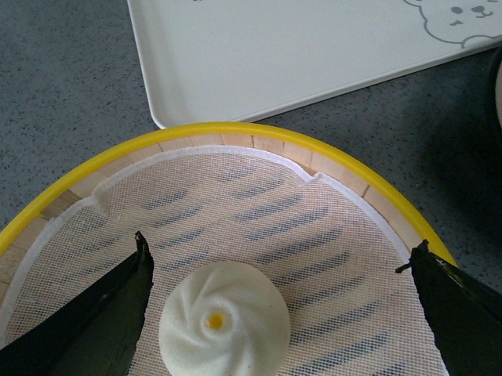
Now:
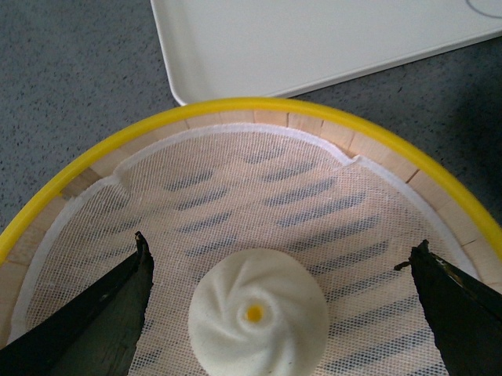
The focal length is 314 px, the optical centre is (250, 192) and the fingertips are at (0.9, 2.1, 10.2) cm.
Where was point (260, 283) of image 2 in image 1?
[223, 293]
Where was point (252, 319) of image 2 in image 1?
[213, 327]
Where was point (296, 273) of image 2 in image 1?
[258, 283]
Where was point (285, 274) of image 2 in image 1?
[247, 284]
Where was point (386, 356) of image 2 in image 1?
[346, 360]
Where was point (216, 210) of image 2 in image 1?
[189, 226]
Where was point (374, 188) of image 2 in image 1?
[335, 202]
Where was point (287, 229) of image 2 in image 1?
[255, 242]
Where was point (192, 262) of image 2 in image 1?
[166, 276]
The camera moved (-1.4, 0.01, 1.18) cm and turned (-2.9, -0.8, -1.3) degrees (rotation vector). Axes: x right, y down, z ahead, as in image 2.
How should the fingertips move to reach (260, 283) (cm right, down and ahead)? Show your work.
Same point in image 1: (223, 293)
Lens distortion: small
Without the rotation = (223, 293) rotated by (2.9, 0.8, 1.3) degrees = (226, 275)
Disparity in x = 226 - 260 = -34 px
Pixels from centre = 226 - 250 = -24 px
Depth = (focal length * move right - pixels from centre * move ahead) / disparity = (314 * (-1.4) - (-24) * 1.18) / (-34) = (-439.6 - (-28.32)) / (-34) = -411.28 / (-34) = 12.1 cm
Right of the camera = (x - centre x) * depth / focal length = (260 - 250) * 12.1 / 314 = 0.4 cm
Down from the camera = (y - centre y) * depth / focal length = (283 - 192) * 12.1 / 314 = 3.5 cm
From the fingertips = (right, down, depth) - fingertips = (0.4, 3.5, 12.1) - (0.9, 2.1, 10.2) = (-0.5, 1.4, 1.9) cm
If I closed now, would that point be between the fingertips? no
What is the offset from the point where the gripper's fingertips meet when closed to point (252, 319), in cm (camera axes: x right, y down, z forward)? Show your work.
Same point in image 1: (213, 327)
Lens distortion: small
Without the rotation = (213, 327) rotated by (2.9, 0.8, 1.3) degrees = (215, 308)
Disparity in x = 215 - 252 = -37 px
Pixels from centre = 215 - 250 = -35 px
Depth = (focal length * move right - pixels from centre * move ahead) / disparity = (314 * (-1.4) - (-35) * 1.18) / (-37) = (-439.6 - (-41.3)) / (-37) = -398.3 / (-37) = 10.8 cm
Right of the camera = (x - centre x) * depth / focal length = (252 - 250) * 10.8 / 314 = 0.1 cm
Down from the camera = (y - centre y) * depth / focal length = (319 - 192) * 10.8 / 314 = 4.4 cm
From the fingertips = (right, down, depth) - fingertips = (0.1, 4.4, 10.8) - (0.9, 2.1, 10.2) = (-0.8, 2.3, 0.6) cm
If I closed now, would that point be between the fingertips? no
